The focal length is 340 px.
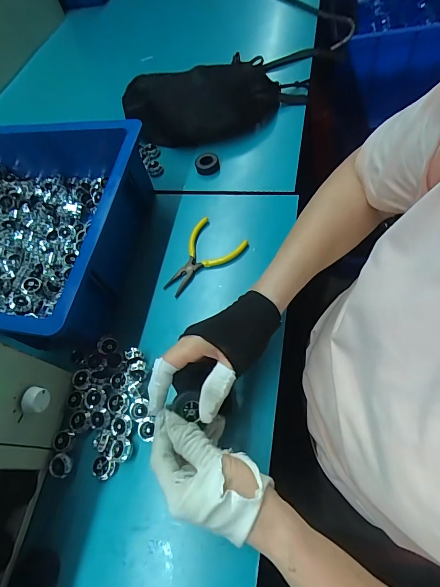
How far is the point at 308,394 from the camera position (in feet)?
1.401

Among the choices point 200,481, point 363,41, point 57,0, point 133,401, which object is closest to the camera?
point 200,481

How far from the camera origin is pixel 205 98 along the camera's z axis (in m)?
0.537

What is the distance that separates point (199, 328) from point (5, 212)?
41.1cm

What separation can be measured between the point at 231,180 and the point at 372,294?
1.122ft

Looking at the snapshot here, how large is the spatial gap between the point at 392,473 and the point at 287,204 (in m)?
0.351

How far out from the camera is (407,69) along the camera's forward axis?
0.959 m

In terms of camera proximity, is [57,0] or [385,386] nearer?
[385,386]

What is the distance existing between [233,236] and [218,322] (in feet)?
0.564

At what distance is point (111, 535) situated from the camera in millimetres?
344

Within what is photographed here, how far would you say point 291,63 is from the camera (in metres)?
0.652

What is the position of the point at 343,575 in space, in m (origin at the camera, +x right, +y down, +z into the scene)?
(0.094, 0.214, 0.260)

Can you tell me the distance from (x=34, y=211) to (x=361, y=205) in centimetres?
47.7

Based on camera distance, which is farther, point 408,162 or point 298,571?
point 408,162

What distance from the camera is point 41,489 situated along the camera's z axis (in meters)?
0.361

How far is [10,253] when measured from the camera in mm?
486

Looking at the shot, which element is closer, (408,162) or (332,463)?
(408,162)

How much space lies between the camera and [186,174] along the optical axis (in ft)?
1.811

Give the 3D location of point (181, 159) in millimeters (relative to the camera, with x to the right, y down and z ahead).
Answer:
(-66, -227, 579)

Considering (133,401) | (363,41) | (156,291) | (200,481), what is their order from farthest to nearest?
(363,41), (156,291), (133,401), (200,481)

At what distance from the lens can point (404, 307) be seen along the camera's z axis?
0.256 m

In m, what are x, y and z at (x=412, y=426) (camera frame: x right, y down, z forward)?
(0.134, 0.092, 0.237)

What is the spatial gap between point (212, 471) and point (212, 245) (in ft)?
0.958
